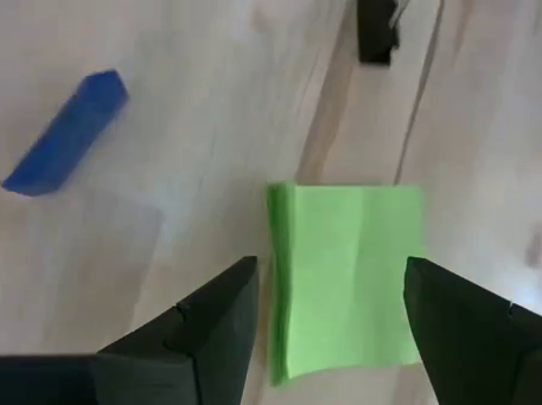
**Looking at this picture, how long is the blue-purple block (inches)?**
That's around 2.0 inches.

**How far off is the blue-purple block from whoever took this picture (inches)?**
It's about 4.8 inches away.

